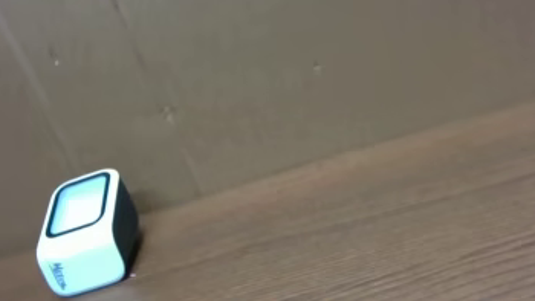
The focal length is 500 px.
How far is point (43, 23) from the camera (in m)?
0.570
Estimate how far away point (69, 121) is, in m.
0.620
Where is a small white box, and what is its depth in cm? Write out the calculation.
Pixel: (90, 229)
Edge pixels: (37, 249), (137, 216)
Span in pixels = √((137 - 37)² + (249 - 216)²) = 105 px
True span ≈ 11.2 cm
Distance = focal length × true span / span in pixels = 500 × 11.2 / 105 = 53.3 cm
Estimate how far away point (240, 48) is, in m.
0.576
